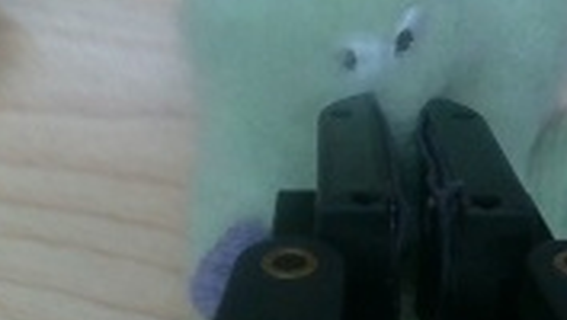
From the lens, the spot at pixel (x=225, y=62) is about 0.109 metres away.
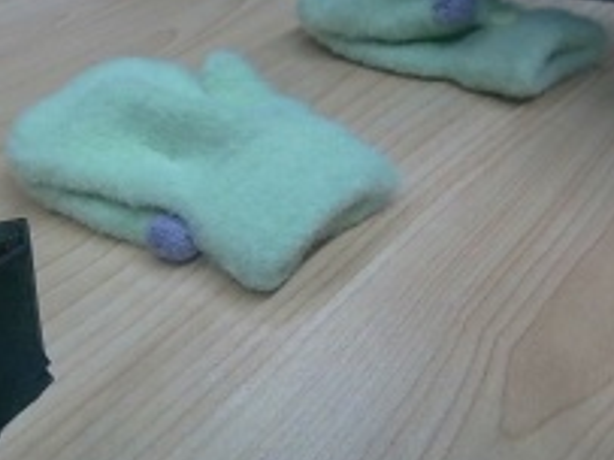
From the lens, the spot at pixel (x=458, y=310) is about 0.168 metres away.
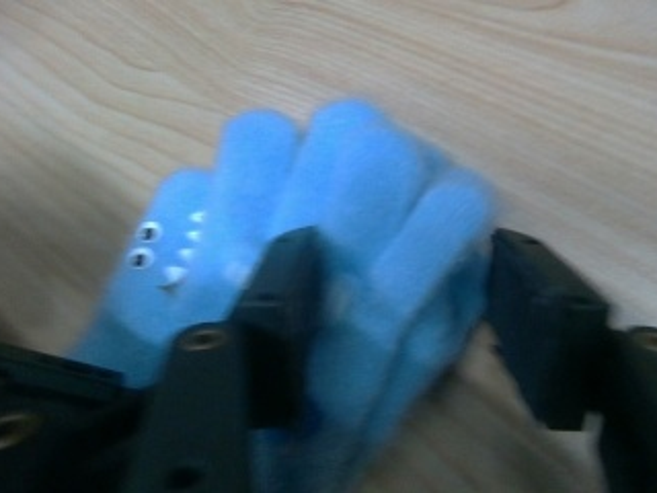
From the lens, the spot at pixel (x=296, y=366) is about 0.071 metres away.
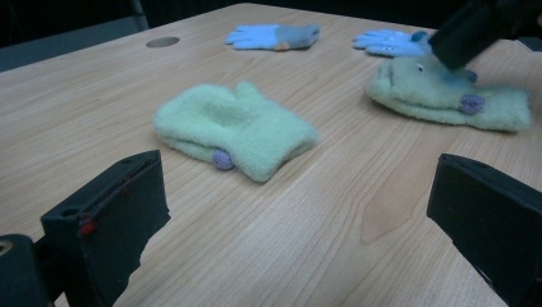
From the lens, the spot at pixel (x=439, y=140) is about 0.201 metres away.
